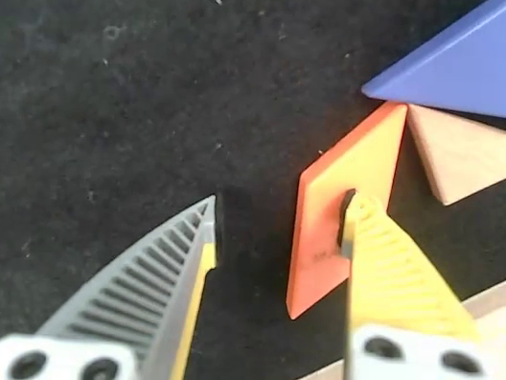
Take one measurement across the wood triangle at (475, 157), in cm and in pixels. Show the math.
Physical size ~ 2.2 cm
Endpoints: (463, 197), (485, 125)
Size in pixels = sqrt((485 - 463)**2 + (197 - 125)**2) = 75 px
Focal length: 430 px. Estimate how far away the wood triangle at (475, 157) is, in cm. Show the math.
Distance = focal length * physical size / size in pixels = 430 * 2.2 / 75 = 12.6 cm
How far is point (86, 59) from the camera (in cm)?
10.8
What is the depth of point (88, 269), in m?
0.132
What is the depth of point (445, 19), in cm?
11.2
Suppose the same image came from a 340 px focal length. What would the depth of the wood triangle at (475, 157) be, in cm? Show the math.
Distance = focal length * physical size / size in pixels = 340 * 2.2 / 75 = 10.0 cm
